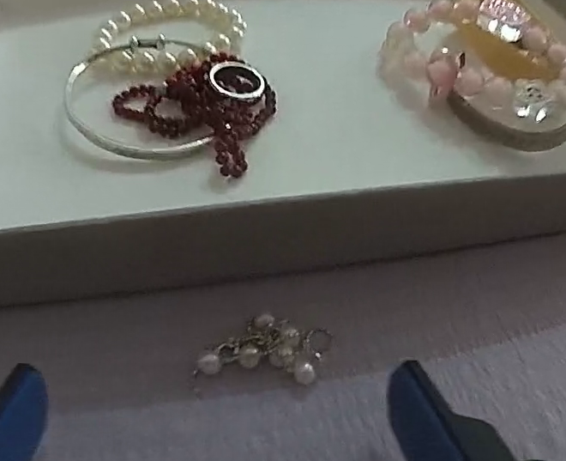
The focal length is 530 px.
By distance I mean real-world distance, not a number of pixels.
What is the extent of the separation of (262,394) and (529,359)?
8.0 centimetres

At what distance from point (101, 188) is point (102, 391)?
0.072 meters

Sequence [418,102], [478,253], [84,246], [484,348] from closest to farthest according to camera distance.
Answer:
[84,246], [484,348], [478,253], [418,102]

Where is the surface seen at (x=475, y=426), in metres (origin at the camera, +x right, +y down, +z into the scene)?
(0.036, 0.035, 0.088)

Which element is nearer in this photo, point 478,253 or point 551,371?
point 551,371

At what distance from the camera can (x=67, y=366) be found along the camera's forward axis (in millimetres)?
127

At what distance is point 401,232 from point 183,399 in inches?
2.93

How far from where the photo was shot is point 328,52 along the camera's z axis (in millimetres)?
234

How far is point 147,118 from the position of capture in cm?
18.4

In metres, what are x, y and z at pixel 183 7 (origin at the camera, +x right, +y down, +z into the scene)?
(-0.048, -0.113, 0.246)

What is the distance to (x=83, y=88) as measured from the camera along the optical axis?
204mm

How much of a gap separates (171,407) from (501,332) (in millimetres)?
96

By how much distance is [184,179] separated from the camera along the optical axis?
173 millimetres

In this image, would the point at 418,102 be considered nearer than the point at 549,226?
No

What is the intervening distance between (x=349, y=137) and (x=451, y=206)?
64 mm

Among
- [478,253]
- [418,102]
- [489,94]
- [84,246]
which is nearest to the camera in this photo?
[84,246]

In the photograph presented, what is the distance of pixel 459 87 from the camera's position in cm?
19.9

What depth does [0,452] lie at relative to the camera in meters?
0.080

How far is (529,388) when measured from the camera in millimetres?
135

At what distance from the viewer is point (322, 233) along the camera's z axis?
0.138 metres

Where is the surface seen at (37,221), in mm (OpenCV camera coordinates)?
(-79, -3, 156)

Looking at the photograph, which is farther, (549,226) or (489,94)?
(489,94)
